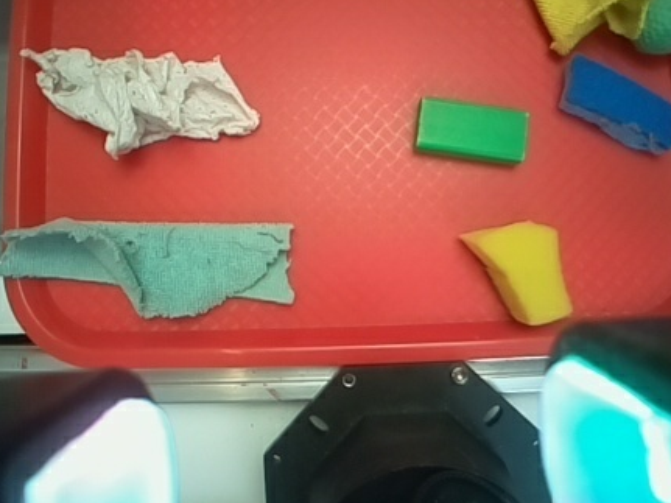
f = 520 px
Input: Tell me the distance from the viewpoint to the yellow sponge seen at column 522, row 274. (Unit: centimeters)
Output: 26.5 centimeters
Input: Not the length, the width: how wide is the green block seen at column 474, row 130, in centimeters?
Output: 3.1 centimeters
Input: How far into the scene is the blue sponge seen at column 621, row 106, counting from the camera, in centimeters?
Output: 27.8 centimeters
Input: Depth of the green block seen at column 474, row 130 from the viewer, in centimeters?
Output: 28.3 centimeters
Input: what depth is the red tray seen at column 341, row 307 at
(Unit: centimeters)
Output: 28.8 centimeters
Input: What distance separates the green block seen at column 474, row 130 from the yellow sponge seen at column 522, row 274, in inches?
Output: 3.3 inches
